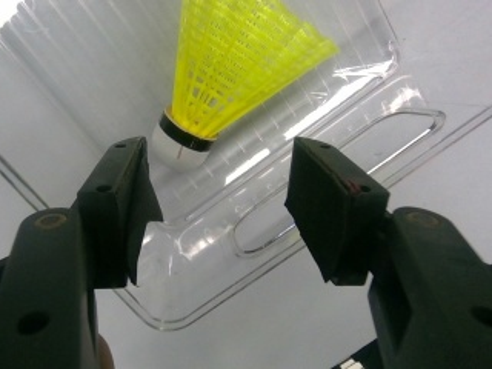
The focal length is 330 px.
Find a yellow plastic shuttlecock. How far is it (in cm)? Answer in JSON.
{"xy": [249, 48], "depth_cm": 11.9}
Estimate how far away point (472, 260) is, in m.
0.06
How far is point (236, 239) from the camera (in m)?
0.19
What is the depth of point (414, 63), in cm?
16.9
